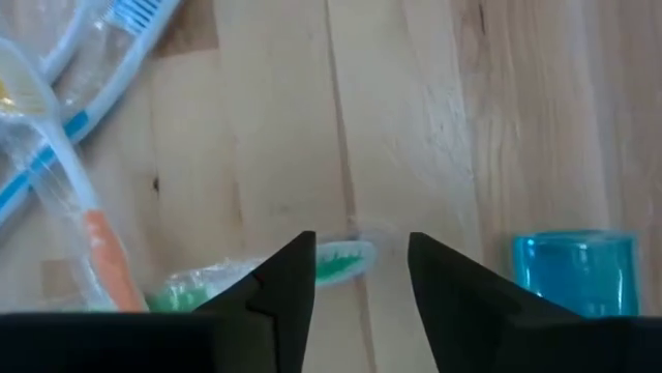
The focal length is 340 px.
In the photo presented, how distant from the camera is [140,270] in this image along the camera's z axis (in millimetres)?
134

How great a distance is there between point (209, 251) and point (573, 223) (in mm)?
134

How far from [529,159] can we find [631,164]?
0.110ft

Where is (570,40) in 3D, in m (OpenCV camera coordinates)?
(0.083, -0.051, 0.116)

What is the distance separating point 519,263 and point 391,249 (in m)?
0.042

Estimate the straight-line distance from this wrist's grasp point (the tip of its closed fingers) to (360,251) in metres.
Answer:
0.016

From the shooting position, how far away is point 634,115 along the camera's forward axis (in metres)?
0.114

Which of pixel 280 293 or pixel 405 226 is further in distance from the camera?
pixel 405 226

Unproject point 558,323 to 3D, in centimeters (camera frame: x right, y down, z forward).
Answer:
(3.1, 1.9, 4.6)

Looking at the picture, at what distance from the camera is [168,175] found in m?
0.132

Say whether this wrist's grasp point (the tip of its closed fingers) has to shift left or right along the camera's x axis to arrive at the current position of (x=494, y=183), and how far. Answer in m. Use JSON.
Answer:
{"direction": "right", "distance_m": 0.048}

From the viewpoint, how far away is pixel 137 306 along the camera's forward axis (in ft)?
0.421

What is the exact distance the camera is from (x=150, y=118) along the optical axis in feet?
0.432

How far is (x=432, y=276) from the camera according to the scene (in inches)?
3.35

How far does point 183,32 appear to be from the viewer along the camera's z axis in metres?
0.129

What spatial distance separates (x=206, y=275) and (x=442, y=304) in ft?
0.299

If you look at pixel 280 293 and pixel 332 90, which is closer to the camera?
pixel 280 293

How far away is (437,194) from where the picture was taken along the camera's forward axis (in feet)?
0.399

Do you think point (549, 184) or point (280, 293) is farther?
point (549, 184)

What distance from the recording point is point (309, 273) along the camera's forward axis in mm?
89

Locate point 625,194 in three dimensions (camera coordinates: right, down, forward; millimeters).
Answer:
(101, 2, 115)

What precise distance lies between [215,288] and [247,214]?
0.032 m

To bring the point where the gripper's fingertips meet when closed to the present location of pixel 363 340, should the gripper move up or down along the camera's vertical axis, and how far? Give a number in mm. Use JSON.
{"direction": "down", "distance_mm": 39}

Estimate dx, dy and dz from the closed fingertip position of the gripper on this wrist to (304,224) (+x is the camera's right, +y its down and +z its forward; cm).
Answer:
(-2.1, -0.5, 1.8)

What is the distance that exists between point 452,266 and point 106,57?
146 millimetres
